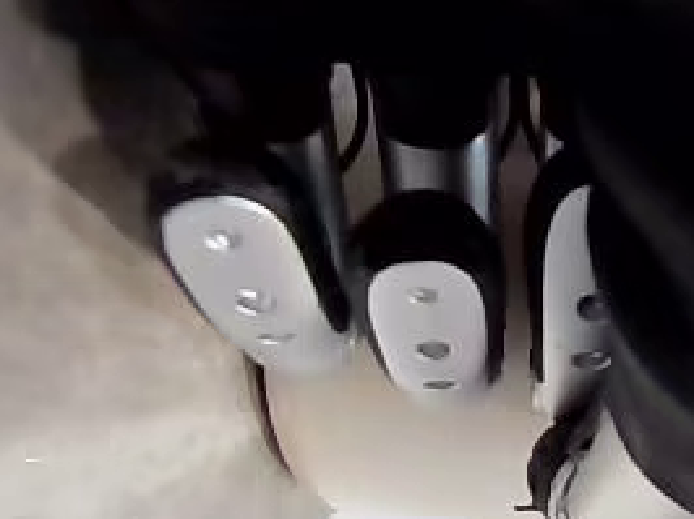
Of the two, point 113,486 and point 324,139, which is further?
point 113,486

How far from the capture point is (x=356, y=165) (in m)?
0.128

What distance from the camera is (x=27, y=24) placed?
11.1 cm

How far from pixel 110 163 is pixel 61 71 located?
1.3cm

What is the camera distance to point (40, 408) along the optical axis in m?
0.114

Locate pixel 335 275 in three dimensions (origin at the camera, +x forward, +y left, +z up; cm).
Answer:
(11.1, 0.1, -0.2)

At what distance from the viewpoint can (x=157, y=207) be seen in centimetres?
9.7

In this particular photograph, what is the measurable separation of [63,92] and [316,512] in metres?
0.112

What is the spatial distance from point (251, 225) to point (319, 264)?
0.54 inches

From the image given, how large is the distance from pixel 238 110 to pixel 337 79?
24 millimetres

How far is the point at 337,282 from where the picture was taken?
0.111 metres

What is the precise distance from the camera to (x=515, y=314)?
0.126 meters

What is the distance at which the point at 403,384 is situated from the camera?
0.368 ft

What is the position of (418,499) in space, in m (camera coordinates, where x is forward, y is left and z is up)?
(0.157, -0.014, -0.049)

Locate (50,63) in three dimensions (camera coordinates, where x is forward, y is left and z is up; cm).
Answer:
(11.4, 3.4, 2.2)

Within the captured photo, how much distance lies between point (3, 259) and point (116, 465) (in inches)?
1.44

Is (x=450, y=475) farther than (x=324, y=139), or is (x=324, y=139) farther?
(x=450, y=475)

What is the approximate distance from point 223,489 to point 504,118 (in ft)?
0.311

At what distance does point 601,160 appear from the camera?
0.201ft

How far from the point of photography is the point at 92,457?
0.408 feet
